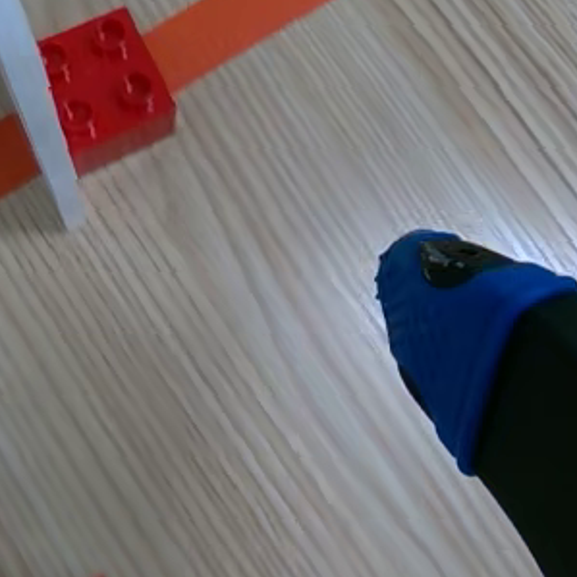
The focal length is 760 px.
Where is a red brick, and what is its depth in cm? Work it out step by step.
Location: (105, 87)
Endpoints: (79, 26), (131, 150)
Apparent size = √((131 - 79)² + (150 - 26)²) = 134 px
True size ≈ 3.4 cm
Distance from the camera = focal length × true size / apparent size = 760 × 3.4 / 134 = 19.3 cm
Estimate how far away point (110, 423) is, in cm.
19.6
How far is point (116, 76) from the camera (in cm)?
19.2
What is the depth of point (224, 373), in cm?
19.9
